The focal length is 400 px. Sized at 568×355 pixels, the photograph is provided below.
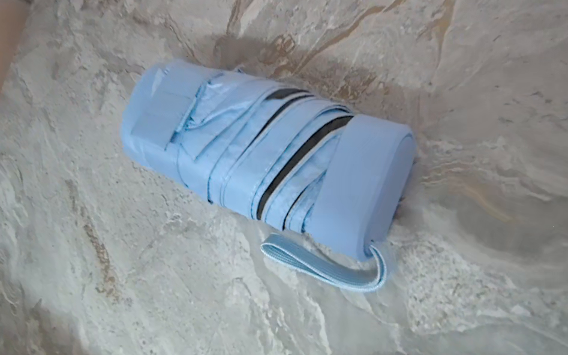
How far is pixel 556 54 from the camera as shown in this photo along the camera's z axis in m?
0.16

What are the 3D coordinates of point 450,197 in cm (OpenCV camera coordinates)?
(6.7, 0.7, 16.7)

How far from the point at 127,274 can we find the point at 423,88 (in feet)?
0.70

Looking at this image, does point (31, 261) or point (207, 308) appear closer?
point (207, 308)

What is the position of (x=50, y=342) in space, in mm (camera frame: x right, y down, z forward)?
(-177, 116, 302)

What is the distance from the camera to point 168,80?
0.22 m

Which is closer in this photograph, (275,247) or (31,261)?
(275,247)

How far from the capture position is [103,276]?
284 mm

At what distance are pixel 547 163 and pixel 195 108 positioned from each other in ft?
0.51

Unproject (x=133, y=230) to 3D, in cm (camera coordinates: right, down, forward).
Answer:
(-10.5, 3.4, 27.7)

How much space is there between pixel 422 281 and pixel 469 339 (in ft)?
0.08

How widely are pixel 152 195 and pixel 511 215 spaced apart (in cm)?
21.4

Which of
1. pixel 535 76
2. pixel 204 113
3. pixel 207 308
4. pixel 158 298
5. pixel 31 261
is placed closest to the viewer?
pixel 535 76

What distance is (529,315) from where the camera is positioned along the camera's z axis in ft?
0.47

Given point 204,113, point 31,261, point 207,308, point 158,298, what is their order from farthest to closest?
point 31,261
point 158,298
point 207,308
point 204,113

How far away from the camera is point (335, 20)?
0.22 m

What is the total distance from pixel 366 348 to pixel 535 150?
0.10 m

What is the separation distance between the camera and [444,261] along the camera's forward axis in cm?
16.3

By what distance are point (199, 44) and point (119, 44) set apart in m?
0.11

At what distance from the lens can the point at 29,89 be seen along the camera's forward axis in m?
0.44

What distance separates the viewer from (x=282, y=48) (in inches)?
9.38

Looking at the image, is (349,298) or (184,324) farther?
(184,324)

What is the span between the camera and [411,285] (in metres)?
0.17
